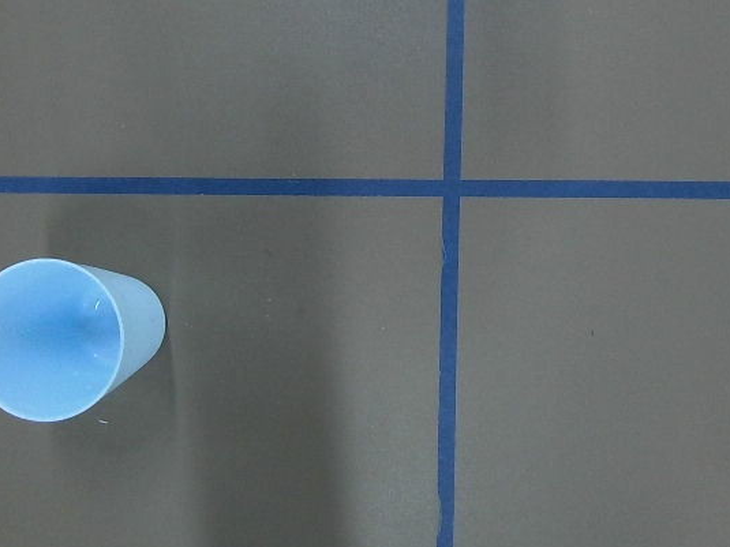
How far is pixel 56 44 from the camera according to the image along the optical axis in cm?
37.5

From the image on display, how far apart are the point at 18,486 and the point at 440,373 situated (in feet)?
0.876

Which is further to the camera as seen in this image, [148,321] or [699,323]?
[699,323]

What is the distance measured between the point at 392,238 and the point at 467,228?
1.75 inches

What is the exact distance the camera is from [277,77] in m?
0.370

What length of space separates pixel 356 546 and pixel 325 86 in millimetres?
275

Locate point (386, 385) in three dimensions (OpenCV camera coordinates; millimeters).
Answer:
(13, 66, 375)

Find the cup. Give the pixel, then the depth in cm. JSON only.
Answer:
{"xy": [57, 338], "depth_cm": 36.1}

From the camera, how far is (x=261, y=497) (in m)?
0.382

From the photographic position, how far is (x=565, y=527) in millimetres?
374

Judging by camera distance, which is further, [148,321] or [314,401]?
[314,401]

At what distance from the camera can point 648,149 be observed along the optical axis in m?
0.362

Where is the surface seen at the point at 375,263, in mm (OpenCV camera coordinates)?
(6, -6, 372)

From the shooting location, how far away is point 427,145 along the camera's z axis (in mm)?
368

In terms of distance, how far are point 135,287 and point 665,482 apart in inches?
12.76

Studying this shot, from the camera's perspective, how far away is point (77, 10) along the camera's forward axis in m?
0.374

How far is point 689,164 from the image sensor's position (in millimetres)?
361

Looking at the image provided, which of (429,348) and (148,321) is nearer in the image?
(148,321)
